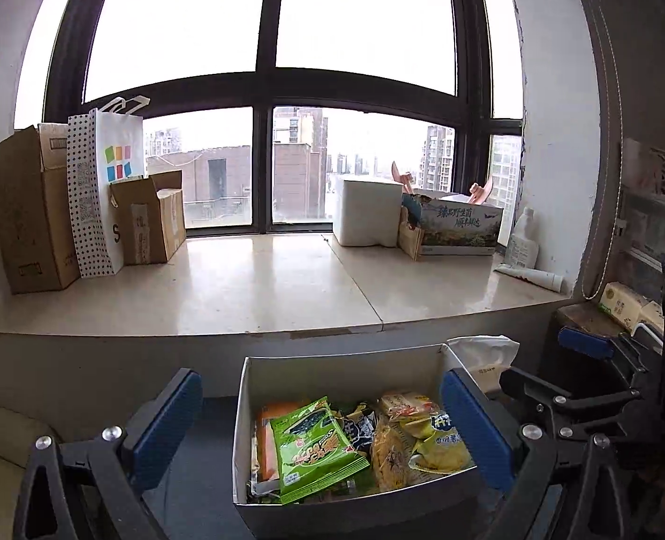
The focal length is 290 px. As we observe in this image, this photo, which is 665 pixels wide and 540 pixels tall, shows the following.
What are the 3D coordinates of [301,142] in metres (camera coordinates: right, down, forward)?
(-0.096, -0.407, 0.852)

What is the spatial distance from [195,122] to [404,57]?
2.380 ft

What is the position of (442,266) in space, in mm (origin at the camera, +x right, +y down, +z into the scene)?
(278, -12, 697)

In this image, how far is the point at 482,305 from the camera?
0.50 m

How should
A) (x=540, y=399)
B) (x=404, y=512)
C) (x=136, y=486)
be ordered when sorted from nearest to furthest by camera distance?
(x=136, y=486) → (x=540, y=399) → (x=404, y=512)

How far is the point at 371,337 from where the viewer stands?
43.7cm

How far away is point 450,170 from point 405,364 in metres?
0.87

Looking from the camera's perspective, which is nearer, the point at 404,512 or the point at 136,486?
the point at 136,486

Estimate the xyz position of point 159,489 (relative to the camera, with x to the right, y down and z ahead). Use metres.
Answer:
(-0.223, 0.281, 0.241)

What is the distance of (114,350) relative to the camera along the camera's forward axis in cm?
34.5

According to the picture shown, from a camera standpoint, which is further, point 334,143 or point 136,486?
point 334,143

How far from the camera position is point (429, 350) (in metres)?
0.40

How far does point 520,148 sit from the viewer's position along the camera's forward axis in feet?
2.25

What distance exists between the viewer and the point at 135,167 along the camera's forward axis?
0.67 meters

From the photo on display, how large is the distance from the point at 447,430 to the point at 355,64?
98.2 cm

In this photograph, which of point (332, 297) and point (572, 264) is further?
point (572, 264)

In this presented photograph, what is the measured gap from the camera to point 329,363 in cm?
37.3

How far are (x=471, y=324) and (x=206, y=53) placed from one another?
103.4cm

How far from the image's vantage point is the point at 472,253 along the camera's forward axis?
31.38 inches

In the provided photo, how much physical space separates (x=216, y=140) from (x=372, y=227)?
54.9 centimetres

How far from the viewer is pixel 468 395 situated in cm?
8.7

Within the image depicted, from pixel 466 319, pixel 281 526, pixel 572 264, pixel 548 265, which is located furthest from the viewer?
pixel 548 265

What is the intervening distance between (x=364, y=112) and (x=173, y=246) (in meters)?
0.72
